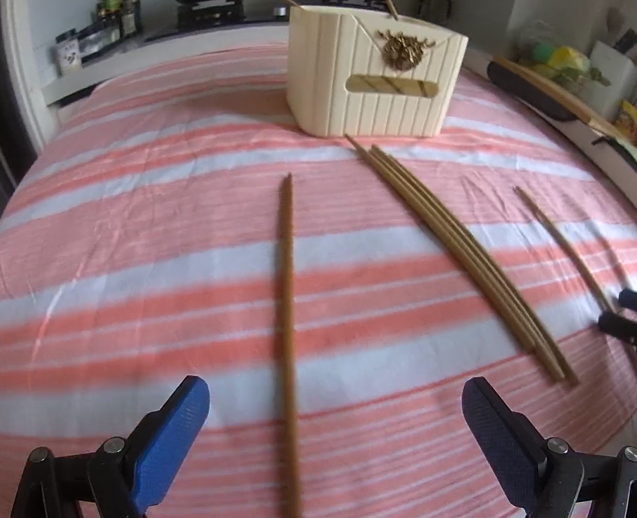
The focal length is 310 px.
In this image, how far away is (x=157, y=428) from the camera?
7.1 centimetres

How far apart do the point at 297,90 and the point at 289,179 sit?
0.12m

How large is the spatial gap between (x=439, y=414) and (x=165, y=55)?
73.0 centimetres

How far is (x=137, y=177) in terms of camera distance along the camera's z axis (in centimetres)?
23.4

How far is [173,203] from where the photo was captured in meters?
0.21

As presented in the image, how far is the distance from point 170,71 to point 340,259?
533 millimetres

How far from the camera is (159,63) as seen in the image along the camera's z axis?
0.49m

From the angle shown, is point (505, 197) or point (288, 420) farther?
point (505, 197)

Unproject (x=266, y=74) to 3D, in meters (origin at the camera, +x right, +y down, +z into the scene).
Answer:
(-0.081, -0.285, 0.412)

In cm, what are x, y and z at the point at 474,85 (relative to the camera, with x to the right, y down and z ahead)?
(31.3, -37.1, 51.2)

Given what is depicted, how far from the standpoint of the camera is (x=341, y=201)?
0.22 m

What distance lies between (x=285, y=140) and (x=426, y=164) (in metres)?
0.13

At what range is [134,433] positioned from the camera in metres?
0.07

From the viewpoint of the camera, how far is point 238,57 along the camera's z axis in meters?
0.49

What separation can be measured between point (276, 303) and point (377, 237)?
0.264 feet

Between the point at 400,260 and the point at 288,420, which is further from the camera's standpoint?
the point at 400,260

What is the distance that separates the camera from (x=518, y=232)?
0.22 meters

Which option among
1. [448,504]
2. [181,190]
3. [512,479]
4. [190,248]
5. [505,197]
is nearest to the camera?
[512,479]

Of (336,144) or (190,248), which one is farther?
(336,144)

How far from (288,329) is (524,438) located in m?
0.12

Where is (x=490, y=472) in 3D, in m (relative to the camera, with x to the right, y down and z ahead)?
(0.083, 0.101, 0.106)

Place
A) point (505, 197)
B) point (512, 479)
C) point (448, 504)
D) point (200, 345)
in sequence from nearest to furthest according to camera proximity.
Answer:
point (512, 479) → point (448, 504) → point (200, 345) → point (505, 197)

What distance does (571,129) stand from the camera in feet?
1.29
